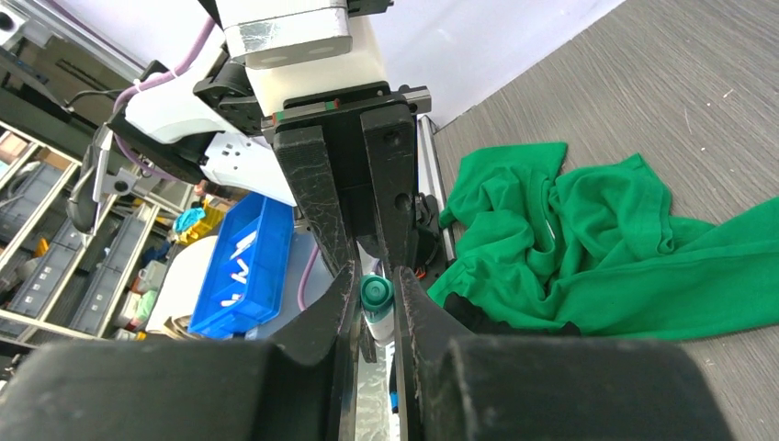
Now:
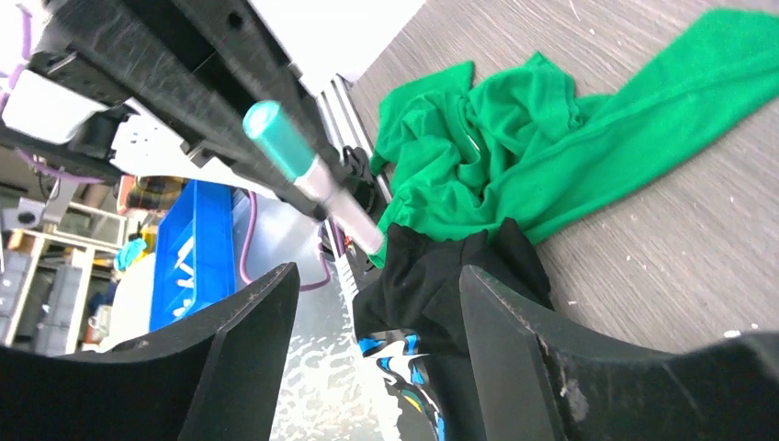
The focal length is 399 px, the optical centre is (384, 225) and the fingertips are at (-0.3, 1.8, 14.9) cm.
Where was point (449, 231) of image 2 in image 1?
[506, 313]
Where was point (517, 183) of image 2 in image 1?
[589, 288]
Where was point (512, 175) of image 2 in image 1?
[585, 278]
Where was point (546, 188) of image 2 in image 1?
[618, 304]
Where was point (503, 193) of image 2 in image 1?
[572, 293]
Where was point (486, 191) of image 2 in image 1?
[554, 285]
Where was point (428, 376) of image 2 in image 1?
out of view
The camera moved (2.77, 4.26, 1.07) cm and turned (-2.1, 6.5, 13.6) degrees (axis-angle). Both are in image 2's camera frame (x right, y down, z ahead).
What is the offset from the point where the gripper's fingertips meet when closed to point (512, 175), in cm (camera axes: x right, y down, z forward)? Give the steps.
Match in image 1: (585, 278)
Lens distortion: small
With the camera's turn undone = (585, 278) rotated by (2.1, -6.5, -13.6) degrees = (536, 220)
Disparity in y = 220 − 175 = 45 px
Pixels from centre = 220 − 225 = -5 px
Depth = (focal length × move down − pixels from centre × move ahead) / disparity = (399 × 4.26 − (-5) × 1.07) / 45 = (1699.74 − (-5.35)) / 45 = 1705.09 / 45 = 37.9 cm
Right of the camera = (x − centre x) × depth / focal length = (512 − 384) × 37.9 / 399 = 12.2 cm
Down from the camera = (y − centre y) × depth / focal length = (175 − 225) × 37.9 / 399 = -4.7 cm
Offset = (right, down, depth) − fingertips = (12.2, -4.7, 37.9) − (-0.3, 1.8, 14.9) = (12.5, -6.5, 23.0) cm
Is that point where the fingertips would close? no
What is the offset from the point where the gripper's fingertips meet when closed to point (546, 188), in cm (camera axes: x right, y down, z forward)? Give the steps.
Match in image 1: (618, 304)
Lens distortion: small
With the camera's turn undone = (618, 304) rotated by (2.1, -6.5, -13.6) degrees = (570, 236)
Disparity in y = 236 − 188 = 48 px
Pixels from centre = 236 − 225 = 11 px
Depth = (focal length × move down − pixels from centre × move ahead) / disparity = (399 × 4.26 − 11 × 1.07) / 48 = (1699.74 − 11.77) / 48 = 1687.97 / 48 = 35.2 cm
Right of the camera = (x − centre x) × depth / focal length = (546 − 384) × 35.2 / 399 = 14.3 cm
Down from the camera = (y − centre y) × depth / focal length = (188 − 225) × 35.2 / 399 = -3.3 cm
Offset = (right, down, depth) − fingertips = (14.3, -3.3, 35.2) − (-0.3, 1.8, 14.9) = (14.6, -5.1, 20.3) cm
Is that point where the fingertips would close? no
